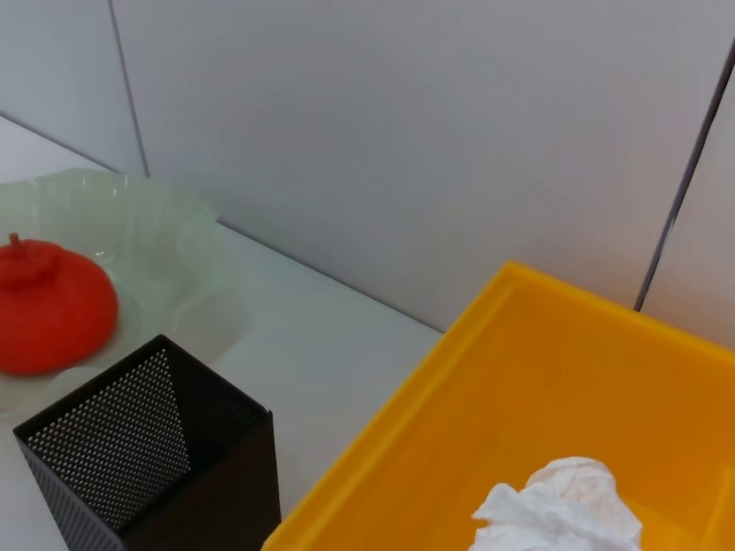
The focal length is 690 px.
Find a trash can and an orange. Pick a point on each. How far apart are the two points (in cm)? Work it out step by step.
Trash can: pixel (459, 424), depth ~ 33.1 cm
Orange: pixel (52, 310), depth ~ 41.3 cm
Difference in the image plane ~ 23.6 cm
Depth difference = 41.3 - 33.1 = 8.2 cm
Distance = sqrt(difference in the image plane**2 + depth difference**2) = sqrt(23.6**2 + 8.2**2) = 25.0 cm
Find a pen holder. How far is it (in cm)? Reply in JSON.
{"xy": [148, 459], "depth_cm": 33.9}
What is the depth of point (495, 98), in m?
0.353
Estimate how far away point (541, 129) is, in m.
0.348
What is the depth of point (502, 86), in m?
0.348
